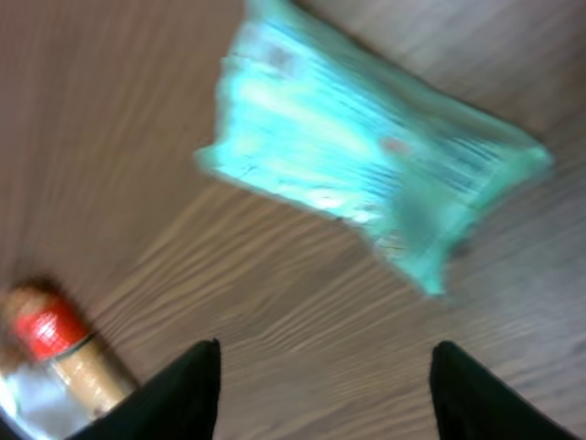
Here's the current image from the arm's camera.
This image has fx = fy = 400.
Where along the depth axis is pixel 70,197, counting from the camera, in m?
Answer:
0.286 m
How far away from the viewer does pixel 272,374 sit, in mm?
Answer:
275 mm
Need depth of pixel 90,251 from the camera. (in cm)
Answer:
30.6 cm
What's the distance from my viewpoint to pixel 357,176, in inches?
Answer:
6.7 in
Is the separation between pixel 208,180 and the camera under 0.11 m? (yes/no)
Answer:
No
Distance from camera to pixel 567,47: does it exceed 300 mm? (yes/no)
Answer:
No
